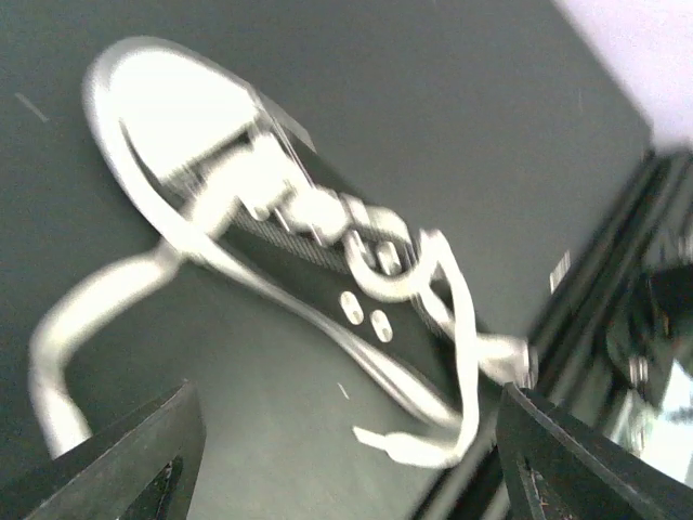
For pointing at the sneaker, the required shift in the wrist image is up.
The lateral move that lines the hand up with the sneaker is 2.3 inches to the left.
